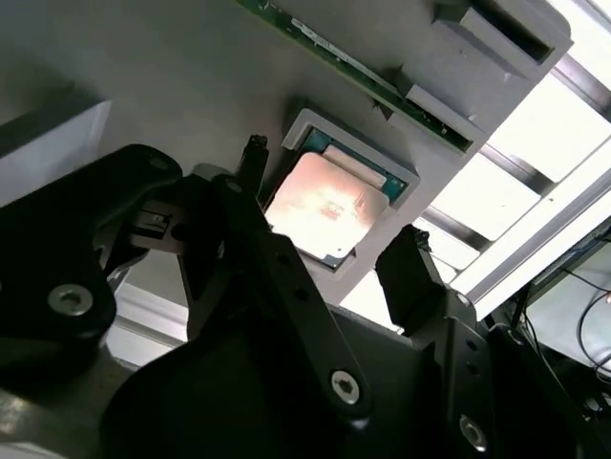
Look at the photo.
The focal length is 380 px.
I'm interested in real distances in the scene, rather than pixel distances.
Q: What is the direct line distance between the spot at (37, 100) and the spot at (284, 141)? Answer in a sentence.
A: The vector from the spot at (37, 100) to the spot at (284, 141) has a length of 10 cm.
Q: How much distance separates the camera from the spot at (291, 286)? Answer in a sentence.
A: Seen from the camera, the spot at (291, 286) lies at a depth of 8 cm.
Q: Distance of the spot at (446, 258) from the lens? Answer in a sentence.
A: The spot at (446, 258) is at a depth of 20 cm.
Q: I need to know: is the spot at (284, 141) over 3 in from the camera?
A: Yes
